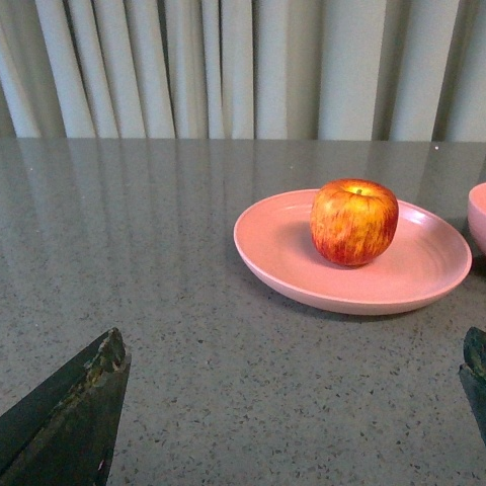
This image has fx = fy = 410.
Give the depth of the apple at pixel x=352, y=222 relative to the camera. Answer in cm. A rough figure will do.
30
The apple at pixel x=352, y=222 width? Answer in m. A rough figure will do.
0.07
